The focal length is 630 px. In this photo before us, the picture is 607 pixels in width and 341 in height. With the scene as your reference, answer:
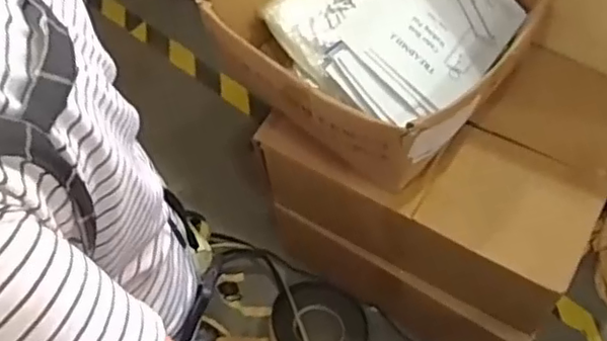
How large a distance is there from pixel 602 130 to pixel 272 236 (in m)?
0.594

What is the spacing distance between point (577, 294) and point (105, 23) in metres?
1.120

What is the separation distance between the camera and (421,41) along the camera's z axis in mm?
805

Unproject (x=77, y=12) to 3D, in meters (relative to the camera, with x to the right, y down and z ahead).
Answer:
(-0.162, -0.114, 0.469)

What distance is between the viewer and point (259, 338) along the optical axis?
103.9cm

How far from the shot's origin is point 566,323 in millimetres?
1046

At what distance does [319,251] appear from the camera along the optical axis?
45.37 inches

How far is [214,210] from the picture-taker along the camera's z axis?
3.980ft

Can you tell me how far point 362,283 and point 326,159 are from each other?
325 mm

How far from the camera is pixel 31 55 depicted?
35.3 cm

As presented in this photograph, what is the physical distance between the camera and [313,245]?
1159 millimetres

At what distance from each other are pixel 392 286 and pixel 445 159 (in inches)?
9.08

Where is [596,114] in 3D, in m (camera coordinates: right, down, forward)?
(0.433, -0.082, 0.910)

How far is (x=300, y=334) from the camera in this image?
1.031 m

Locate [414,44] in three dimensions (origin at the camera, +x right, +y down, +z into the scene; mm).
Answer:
(144, -162, 802)

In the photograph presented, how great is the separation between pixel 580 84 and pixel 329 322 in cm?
54.3

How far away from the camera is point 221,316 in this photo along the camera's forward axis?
43.72 inches
